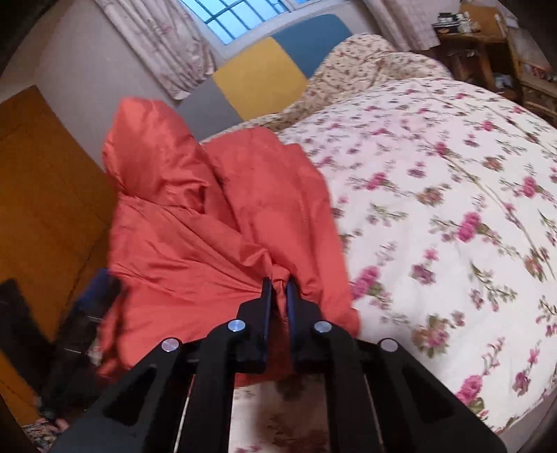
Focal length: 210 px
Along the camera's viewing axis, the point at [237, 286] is 5.5 inches out.
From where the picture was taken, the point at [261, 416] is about 4.4 inches away.
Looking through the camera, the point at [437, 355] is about 3.2 inches away.
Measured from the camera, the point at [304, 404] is 4.2 inches away.
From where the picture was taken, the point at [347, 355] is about 2.4 inches away.
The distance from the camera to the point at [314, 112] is 34.7 inches.
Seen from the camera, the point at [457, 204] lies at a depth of 5.1 inches.
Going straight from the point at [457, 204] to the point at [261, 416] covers 8.9 inches.
